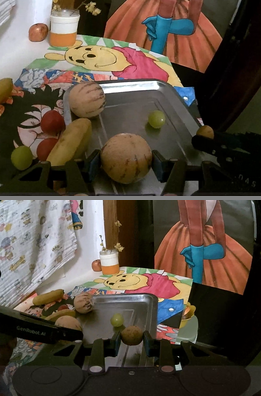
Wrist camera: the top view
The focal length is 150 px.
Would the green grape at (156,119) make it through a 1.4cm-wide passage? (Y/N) N
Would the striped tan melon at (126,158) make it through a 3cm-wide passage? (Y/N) N
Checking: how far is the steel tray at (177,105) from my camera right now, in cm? Maybe 26.4cm.
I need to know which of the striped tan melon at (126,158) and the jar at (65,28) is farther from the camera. The jar, by depth.
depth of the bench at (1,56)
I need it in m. 0.277m.
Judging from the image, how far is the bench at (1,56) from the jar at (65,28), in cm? Straight line: 19.1cm.
